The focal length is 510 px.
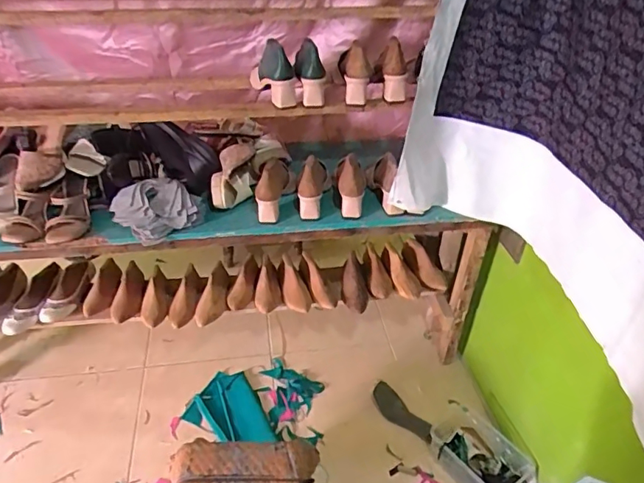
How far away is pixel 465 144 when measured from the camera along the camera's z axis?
1.251m

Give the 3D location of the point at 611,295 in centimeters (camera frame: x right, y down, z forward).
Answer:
(54.1, 10.1, 95.2)

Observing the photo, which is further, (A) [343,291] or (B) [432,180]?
(A) [343,291]

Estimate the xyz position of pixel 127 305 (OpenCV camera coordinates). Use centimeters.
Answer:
(-60.4, 20.0, 158.1)

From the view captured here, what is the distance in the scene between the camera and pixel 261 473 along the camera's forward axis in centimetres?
109.3

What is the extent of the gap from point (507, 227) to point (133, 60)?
3.591ft

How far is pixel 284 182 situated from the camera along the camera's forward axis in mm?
1288

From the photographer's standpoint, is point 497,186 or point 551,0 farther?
point 497,186

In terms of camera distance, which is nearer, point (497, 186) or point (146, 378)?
point (497, 186)

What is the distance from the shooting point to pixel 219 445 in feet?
3.779

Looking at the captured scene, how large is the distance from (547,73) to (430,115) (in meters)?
0.268

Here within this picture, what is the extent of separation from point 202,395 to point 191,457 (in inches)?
17.93

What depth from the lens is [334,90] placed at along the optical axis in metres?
1.358

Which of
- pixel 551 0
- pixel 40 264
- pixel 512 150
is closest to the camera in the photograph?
pixel 551 0

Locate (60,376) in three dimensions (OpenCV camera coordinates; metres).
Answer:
(-0.839, 0.433, 1.636)

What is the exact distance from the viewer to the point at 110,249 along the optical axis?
1.183 meters

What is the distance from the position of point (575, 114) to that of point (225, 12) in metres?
0.808

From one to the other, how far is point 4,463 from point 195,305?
0.646 metres

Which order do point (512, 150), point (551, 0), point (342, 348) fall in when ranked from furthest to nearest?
point (342, 348) > point (512, 150) > point (551, 0)

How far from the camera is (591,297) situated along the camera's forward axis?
101.9cm

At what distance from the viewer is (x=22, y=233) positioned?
1.170 metres

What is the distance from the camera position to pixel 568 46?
1.091 meters

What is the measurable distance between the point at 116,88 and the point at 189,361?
2.859 feet
